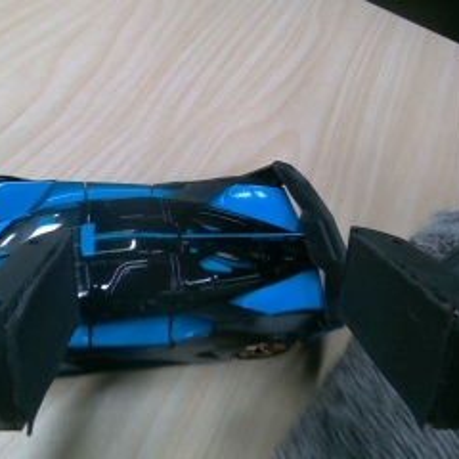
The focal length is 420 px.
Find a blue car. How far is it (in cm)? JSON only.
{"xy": [201, 272], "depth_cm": 13.4}
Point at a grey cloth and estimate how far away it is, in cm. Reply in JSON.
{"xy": [356, 421], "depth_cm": 13.3}
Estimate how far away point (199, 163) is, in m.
0.202
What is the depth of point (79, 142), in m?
0.195
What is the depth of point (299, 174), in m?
0.159
